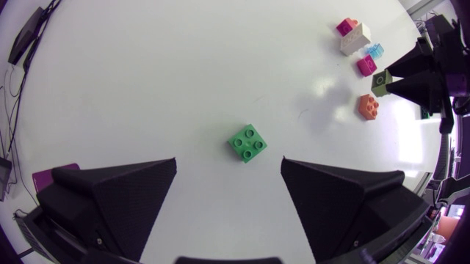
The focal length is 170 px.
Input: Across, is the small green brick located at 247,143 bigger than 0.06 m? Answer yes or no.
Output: No.
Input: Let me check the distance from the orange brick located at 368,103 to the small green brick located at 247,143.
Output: 0.210 m.
